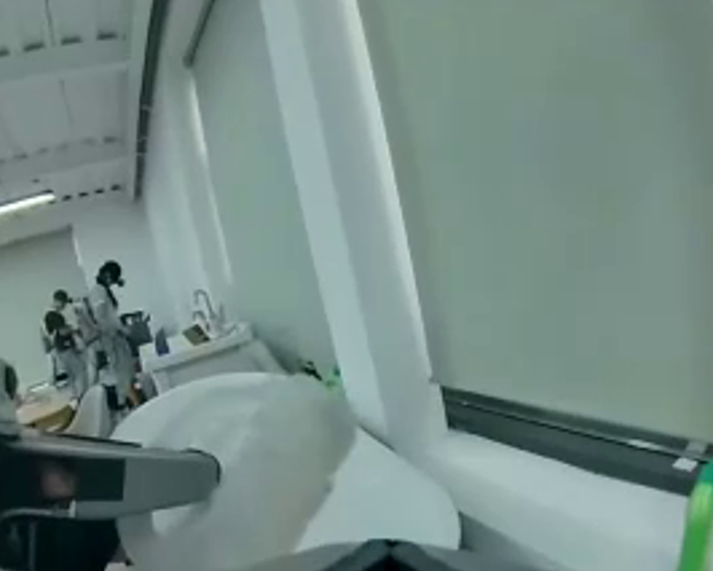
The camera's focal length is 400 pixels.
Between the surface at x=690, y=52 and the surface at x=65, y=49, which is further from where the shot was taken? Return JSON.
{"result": "surface at x=65, y=49"}
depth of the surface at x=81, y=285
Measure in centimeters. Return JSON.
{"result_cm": 496.5}
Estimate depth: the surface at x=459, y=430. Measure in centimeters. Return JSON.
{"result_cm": 110.6}
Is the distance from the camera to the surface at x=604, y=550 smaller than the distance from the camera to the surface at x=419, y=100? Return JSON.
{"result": true}
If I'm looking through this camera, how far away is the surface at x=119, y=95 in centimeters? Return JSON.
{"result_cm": 316.5}
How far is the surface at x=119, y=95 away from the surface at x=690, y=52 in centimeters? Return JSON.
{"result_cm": 392.2}
